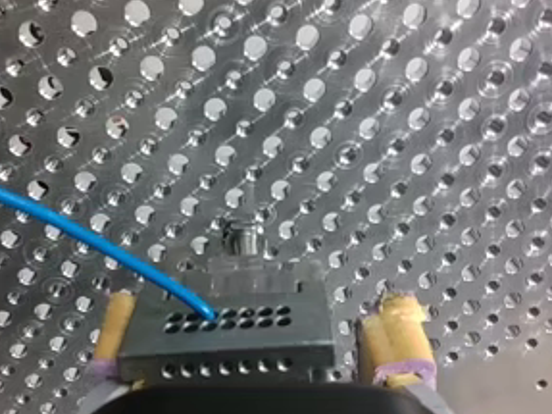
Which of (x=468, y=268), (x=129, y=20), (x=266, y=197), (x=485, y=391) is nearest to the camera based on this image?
(x=129, y=20)

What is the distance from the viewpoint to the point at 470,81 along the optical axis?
228mm

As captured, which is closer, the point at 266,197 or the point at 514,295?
the point at 266,197

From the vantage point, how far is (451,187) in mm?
248

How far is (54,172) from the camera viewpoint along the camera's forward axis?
0.767 ft

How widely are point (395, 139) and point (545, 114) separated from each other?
5.9 centimetres

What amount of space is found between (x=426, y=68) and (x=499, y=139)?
1.75 inches

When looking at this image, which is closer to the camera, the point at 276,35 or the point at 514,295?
the point at 276,35

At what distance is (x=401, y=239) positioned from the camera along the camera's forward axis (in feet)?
0.846

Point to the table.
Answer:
(472, 129)

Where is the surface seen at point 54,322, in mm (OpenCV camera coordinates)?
(-104, 54, 267)

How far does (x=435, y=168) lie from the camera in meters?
0.244

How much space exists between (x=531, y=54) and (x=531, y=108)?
0.070ft

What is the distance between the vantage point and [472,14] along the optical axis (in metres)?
0.217

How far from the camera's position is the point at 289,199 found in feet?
0.807

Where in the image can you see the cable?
(22, 203)

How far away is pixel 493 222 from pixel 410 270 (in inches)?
1.62

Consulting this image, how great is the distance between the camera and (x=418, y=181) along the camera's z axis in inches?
9.68

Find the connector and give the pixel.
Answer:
[233, 337]

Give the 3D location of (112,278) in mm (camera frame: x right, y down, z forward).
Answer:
(-74, 32, 258)
